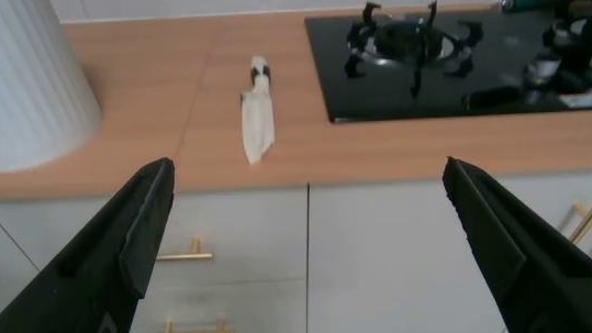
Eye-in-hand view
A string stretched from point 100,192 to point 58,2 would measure 596 mm.
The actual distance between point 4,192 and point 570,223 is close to 723 mm.
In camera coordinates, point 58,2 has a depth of 756 mm.
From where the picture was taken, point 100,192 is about 396 mm away.
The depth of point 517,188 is 450 mm.
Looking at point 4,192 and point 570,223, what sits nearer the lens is point 4,192.
